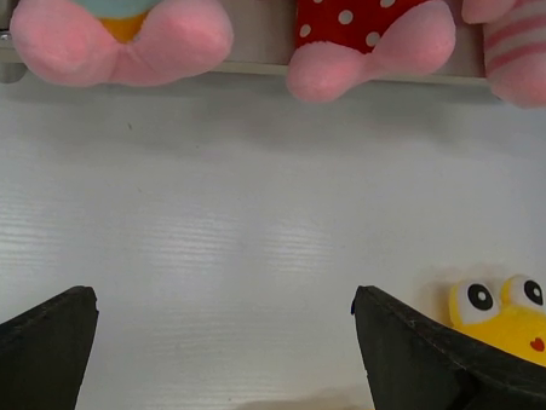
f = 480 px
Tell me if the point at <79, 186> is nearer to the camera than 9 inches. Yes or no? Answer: No
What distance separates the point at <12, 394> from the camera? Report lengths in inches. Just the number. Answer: 3.6
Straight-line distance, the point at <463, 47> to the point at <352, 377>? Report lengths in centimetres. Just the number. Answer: 27.4
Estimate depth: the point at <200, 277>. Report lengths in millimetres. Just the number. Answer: 330
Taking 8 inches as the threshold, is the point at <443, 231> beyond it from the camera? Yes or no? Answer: Yes
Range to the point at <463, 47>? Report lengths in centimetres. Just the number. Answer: 38.6
